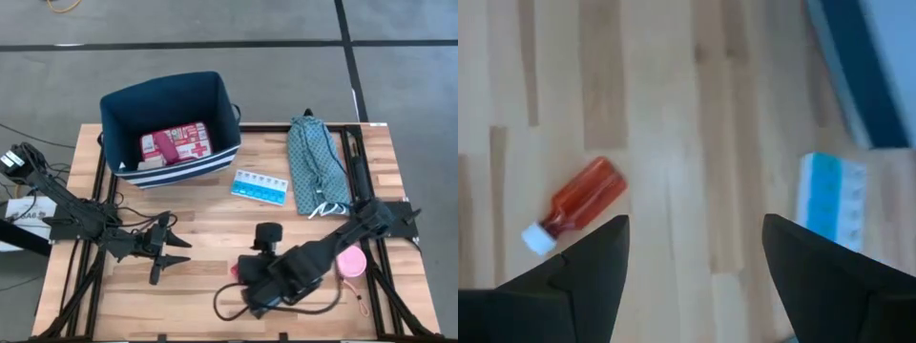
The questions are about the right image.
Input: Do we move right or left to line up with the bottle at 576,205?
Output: left
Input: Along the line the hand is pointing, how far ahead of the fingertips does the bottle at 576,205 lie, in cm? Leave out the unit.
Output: 16.4
